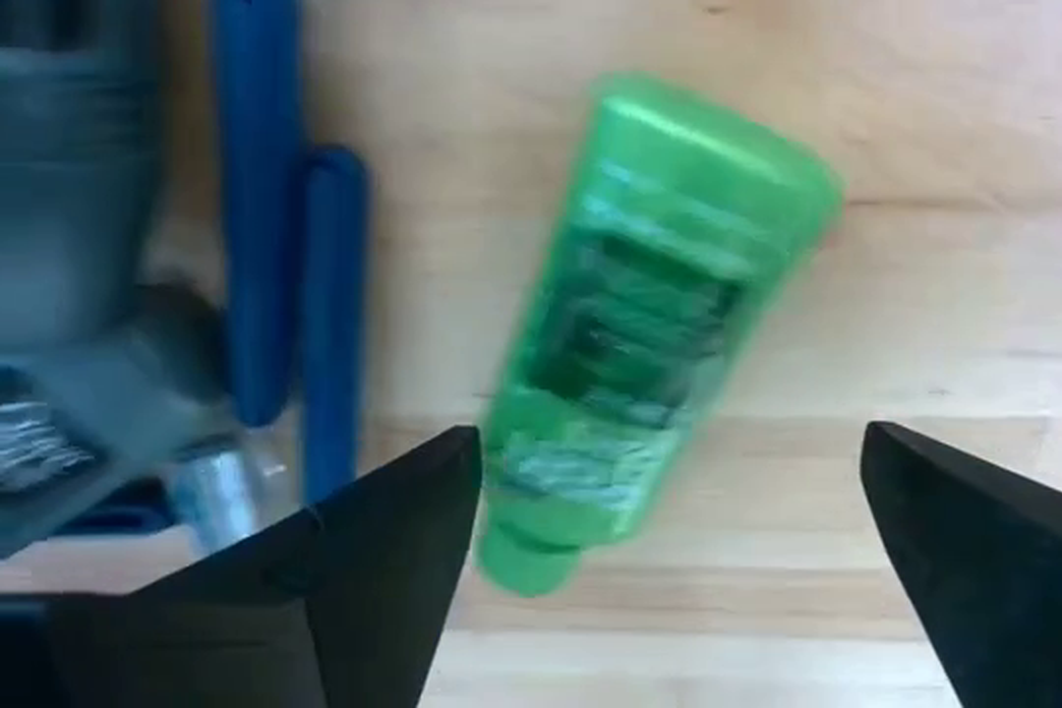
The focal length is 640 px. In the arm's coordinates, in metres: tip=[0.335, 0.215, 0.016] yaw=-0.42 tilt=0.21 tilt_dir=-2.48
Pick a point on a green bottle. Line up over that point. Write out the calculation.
Green bottle: pixel (649, 337)
Spot straight below the gripper: (688, 442)
Gap right in the image ≈ -0.008 m
Gap up in the image ≈ 0.022 m
Image right, in the arm's axes = (cos(yaw), sin(yaw)) = (cos(-0.42), sin(-0.42)) = (0.913, -0.408)
Image up, in the arm's axes = (-sin(yaw), cos(yaw)) = (0.408, 0.913)
Move = gap right × image right + gap up × image up = -0.008 × (0.913, -0.408) + 0.022 × (0.408, 0.913) = (0.002, 0.023) m
Target = tip + move = (0.335, 0.215) + (0.002, 0.023) = (0.337, 0.238) m
Length of the move = √(0.002² + 0.023²) = 0.023 m
Lined up already (within 0.02 m)? 0.023 ≥ 0.02, so no
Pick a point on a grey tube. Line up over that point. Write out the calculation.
Grey tube: pixel (81, 394)
Spot straight below the gripper: (688, 442)
Gap right in the image ≈ -0.108 m
Gap up in the image ≈ 0.007 m
Image right, in the arm's axes = (cos(yaw), sin(yaw)) = (cos(-0.42), sin(-0.42)) = (0.913, -0.408)
Image up, in the arm's axes = (-sin(yaw), cos(yaw)) = (0.408, 0.913)
Move = gap right × image right + gap up × image up = -0.108 × (0.913, -0.408) + 0.007 × (0.408, 0.913) = (-0.096, 0.050) m
Target = tip + move = (0.335, 0.215) + (-0.096, 0.050) = (0.239, 0.265) m
Length of the move = √((-0.096)² + 0.050²) = 0.108 m
Lined up already (within 0.02 m)? 0.108 ≥ 0.02, so no
